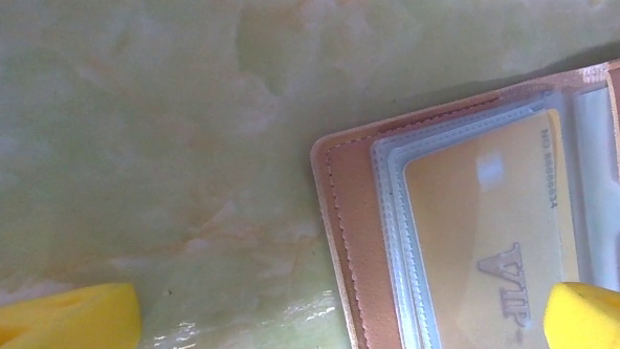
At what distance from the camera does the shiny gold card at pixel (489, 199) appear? roughly 12.0cm
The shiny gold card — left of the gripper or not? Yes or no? no
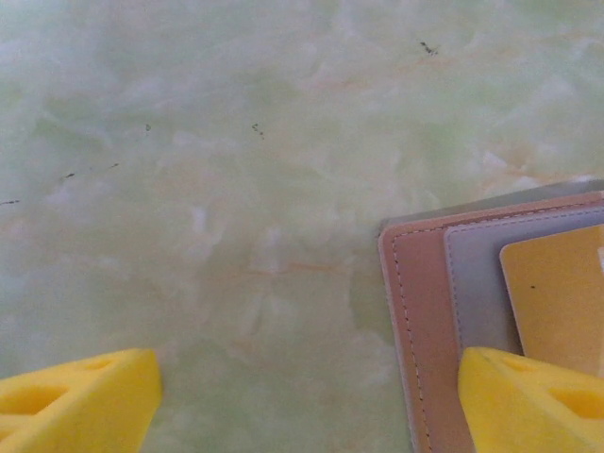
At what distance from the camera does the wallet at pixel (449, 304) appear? roughly 9.8cm
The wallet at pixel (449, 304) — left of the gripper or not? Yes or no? no
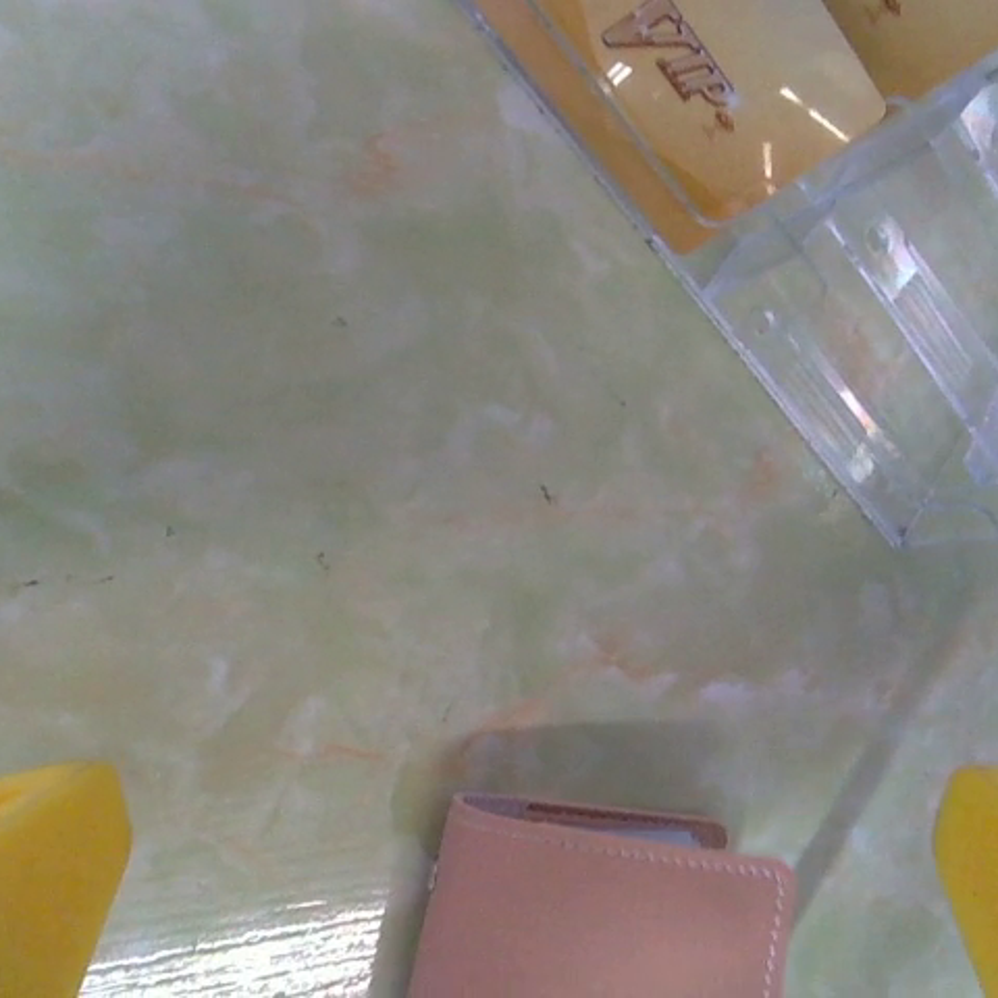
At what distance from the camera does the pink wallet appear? roughly 16.3cm
